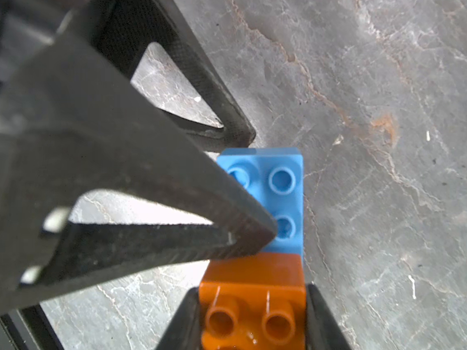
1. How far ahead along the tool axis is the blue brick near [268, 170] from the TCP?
21 mm
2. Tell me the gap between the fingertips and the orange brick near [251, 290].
17 mm
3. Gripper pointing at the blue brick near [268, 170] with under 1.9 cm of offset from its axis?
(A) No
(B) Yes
(A)
